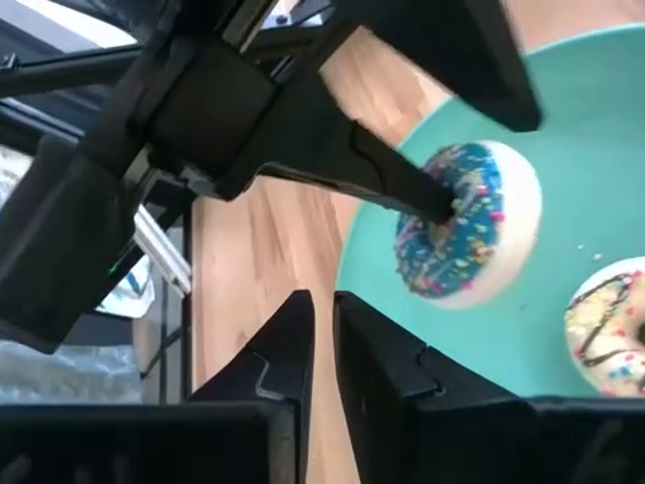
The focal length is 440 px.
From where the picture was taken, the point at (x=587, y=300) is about 15.4 centimeters away.
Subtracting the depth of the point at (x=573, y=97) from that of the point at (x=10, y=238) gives -12.3 centimeters.
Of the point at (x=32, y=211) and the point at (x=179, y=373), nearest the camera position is the point at (x=32, y=211).
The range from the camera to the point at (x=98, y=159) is 8.5 centimeters.
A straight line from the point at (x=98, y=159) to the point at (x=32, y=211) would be 2.1 centimeters long.
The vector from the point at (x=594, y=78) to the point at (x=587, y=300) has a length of 9.2 centimeters.
